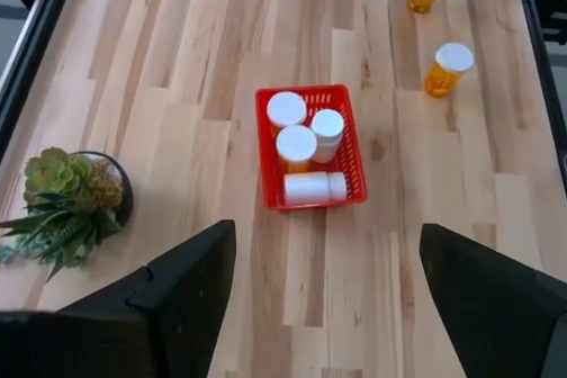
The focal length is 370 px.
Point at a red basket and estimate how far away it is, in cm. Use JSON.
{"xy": [324, 97], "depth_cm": 45.6}
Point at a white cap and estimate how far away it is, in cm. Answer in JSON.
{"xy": [453, 56], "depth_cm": 46.9}
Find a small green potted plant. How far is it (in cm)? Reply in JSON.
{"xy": [79, 191], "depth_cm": 34.0}
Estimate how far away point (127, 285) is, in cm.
6.6
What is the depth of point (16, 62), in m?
0.480
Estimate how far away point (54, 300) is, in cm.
39.3
